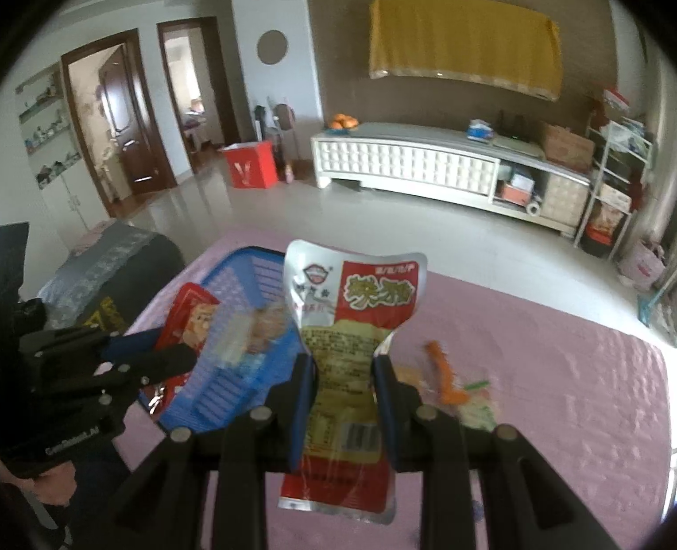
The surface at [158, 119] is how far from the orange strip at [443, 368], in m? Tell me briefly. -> The distance of the orange strip at [443, 368] from the surface at [158, 119] is about 3.108 metres.
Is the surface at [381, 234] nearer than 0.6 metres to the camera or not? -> no
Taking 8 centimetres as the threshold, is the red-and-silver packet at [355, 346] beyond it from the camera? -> yes
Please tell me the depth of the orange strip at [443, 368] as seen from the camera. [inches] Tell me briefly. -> The camera sees the orange strip at [443, 368] at a depth of 12.7 inches.
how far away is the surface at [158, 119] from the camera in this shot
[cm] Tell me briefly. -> The surface at [158, 119] lies at roughly 197.4 centimetres from the camera.
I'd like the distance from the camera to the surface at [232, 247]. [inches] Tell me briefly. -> From the viewpoint of this photo, the surface at [232, 247] is 24.7 inches away.
